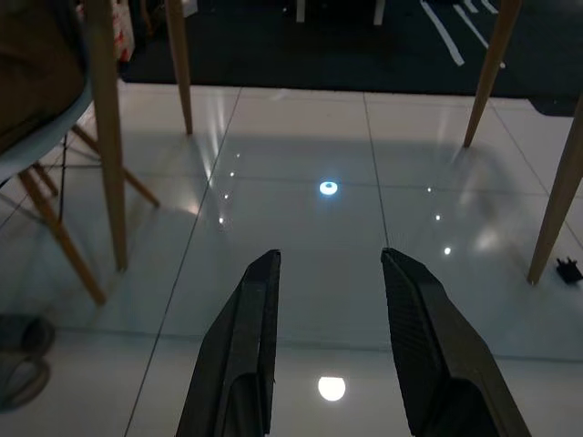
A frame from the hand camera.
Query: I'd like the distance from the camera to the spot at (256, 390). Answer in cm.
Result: I'd estimate 6.8 cm.
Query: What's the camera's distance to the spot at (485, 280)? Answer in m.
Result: 0.914 m from the camera.
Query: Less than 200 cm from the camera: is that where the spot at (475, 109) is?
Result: yes
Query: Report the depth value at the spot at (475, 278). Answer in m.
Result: The spot at (475, 278) sits about 0.920 m away.
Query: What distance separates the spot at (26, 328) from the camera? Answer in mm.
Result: It's 810 mm away.
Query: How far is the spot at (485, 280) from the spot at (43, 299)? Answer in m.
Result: approx 1.071 m
